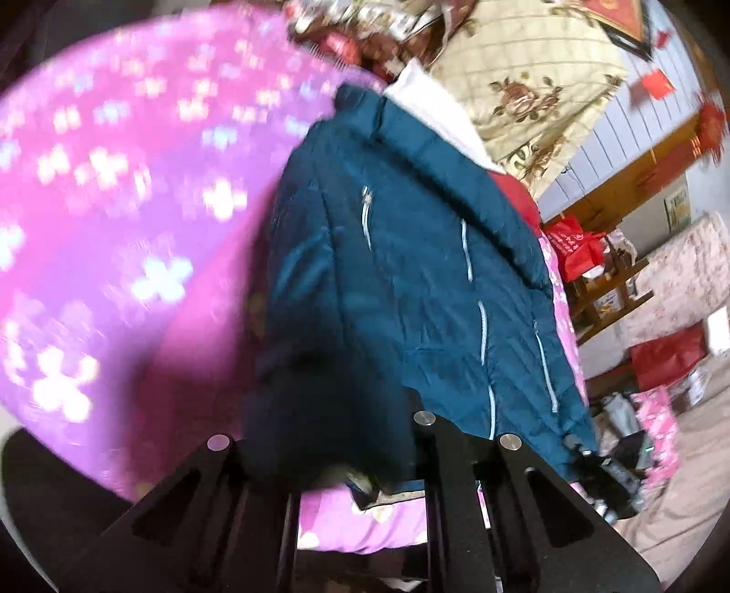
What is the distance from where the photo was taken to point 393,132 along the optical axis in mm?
340

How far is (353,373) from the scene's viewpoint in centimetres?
9.1

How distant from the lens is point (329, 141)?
0.901 ft

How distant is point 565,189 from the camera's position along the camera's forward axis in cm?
115.5

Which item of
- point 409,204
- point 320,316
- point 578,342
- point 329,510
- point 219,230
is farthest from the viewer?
point 578,342

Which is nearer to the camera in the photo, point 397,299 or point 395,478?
point 395,478

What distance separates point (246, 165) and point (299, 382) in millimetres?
232

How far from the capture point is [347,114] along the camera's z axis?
0.320 meters

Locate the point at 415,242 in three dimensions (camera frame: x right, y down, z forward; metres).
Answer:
(0.057, -0.058, 0.289)

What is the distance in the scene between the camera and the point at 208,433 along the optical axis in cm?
13.0

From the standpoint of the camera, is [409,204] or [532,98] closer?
[409,204]

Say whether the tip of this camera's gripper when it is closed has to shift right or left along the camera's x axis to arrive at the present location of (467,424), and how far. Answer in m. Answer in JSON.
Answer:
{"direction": "right", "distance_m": 0.089}

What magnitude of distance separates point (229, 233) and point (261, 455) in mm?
177

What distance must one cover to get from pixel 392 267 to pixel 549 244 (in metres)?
0.956

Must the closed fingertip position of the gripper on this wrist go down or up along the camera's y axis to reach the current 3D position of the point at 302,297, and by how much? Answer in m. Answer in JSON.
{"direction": "up", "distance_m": 0.035}

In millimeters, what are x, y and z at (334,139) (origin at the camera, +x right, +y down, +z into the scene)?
(-31, -181, 284)

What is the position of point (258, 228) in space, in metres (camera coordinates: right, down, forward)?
(-0.085, -0.057, 0.214)

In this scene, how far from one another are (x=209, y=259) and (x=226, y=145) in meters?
0.140

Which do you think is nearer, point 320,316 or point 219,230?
point 320,316

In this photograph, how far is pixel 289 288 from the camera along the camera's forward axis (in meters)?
0.131

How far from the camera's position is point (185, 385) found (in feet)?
0.440

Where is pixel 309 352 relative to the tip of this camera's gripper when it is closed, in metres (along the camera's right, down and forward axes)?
(-0.019, -0.015, -0.030)

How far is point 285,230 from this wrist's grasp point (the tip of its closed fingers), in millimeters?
95

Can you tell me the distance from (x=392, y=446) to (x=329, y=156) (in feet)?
0.857

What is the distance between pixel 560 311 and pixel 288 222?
0.872 m

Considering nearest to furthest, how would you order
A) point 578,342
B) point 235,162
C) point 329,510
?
1. point 329,510
2. point 235,162
3. point 578,342

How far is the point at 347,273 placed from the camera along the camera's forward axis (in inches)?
5.19
